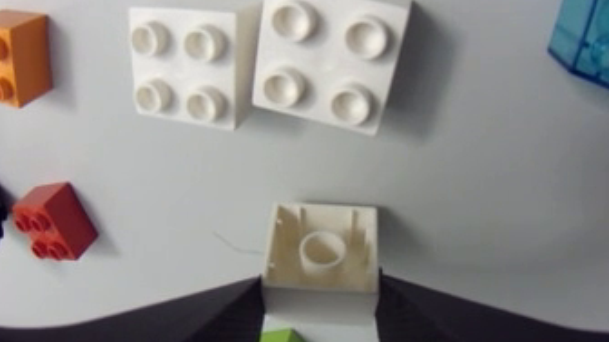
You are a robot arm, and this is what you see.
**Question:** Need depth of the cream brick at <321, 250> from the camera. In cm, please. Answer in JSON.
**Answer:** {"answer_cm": 11.5}

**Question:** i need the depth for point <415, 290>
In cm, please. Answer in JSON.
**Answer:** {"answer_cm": 8.5}

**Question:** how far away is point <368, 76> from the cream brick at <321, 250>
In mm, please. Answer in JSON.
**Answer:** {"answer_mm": 52}

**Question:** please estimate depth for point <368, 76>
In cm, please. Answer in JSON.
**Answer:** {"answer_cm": 8.7}

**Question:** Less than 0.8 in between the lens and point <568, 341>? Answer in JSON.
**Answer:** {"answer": false}

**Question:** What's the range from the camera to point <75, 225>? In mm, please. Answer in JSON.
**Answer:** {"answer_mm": 166}

